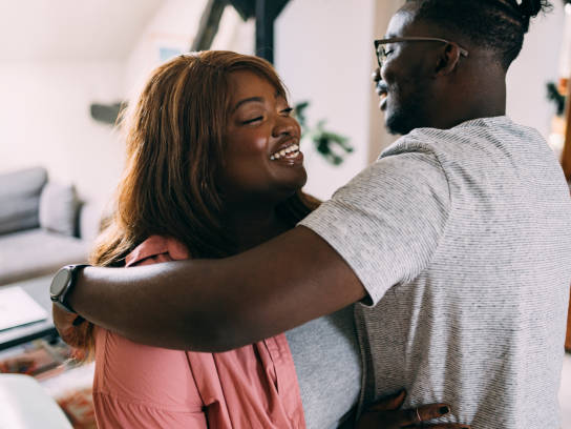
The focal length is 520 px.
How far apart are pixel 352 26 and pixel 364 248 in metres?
3.15

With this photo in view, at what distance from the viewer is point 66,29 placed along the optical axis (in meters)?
3.63

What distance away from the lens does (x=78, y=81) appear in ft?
12.6

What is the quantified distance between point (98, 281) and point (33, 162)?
11.2 ft

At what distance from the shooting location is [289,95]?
113 cm

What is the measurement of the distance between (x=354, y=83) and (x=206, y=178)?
109 inches

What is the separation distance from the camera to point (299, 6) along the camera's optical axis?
3785 mm

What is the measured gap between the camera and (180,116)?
3.01 feet

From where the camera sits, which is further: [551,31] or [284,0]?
[284,0]

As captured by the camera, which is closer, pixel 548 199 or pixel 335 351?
pixel 548 199

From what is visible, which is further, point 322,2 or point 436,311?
point 322,2

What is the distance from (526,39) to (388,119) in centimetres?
246

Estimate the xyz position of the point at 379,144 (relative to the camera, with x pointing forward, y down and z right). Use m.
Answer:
(3.58, -0.48, 0.65)

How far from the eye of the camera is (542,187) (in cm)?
70

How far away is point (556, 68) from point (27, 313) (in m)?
2.91

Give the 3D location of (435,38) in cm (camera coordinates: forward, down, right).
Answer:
(81, -27, 23)

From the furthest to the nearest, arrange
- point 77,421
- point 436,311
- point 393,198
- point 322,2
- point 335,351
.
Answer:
point 322,2
point 77,421
point 335,351
point 436,311
point 393,198

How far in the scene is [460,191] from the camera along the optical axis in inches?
24.6

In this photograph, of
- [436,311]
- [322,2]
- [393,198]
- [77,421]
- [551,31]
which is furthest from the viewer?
[322,2]

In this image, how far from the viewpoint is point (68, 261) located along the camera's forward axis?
3318 mm

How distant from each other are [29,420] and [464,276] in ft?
3.67

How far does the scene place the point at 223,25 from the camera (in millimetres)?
4338

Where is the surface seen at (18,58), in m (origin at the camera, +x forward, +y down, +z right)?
(3.54, -1.06, -1.81)
